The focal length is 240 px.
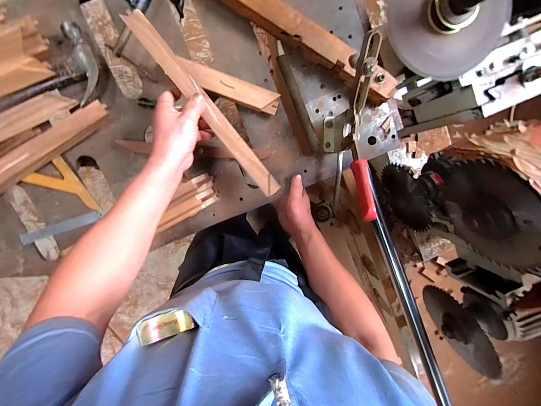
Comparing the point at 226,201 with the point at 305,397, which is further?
the point at 226,201

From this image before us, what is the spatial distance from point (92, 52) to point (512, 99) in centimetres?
82.3

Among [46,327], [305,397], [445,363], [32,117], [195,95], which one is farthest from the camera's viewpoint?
[445,363]

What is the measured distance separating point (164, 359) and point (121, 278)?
0.152 meters

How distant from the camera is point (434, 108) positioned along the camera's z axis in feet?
1.975

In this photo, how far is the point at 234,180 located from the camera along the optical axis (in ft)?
1.611

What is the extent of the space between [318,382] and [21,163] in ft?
1.822

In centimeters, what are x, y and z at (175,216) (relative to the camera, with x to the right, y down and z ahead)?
(-18.2, 2.6, 45.6)

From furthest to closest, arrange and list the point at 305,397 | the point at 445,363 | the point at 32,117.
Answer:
1. the point at 445,363
2. the point at 32,117
3. the point at 305,397

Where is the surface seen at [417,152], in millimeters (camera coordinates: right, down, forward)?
(530, -182, 861)

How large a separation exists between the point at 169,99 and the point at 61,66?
0.224 metres

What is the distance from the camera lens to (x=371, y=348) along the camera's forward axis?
0.349 metres

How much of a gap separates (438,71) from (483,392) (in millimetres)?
2161

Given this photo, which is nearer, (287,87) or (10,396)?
(10,396)

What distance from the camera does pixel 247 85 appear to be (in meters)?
0.440

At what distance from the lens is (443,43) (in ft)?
1.546

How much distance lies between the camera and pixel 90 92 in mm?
420

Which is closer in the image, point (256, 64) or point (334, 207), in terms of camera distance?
point (256, 64)

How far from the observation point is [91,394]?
17.6cm

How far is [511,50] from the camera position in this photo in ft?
1.580

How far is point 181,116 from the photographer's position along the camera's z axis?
341 mm

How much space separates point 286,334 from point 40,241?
538 millimetres

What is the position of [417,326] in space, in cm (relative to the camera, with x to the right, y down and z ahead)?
(39.9, 33.3, 64.6)
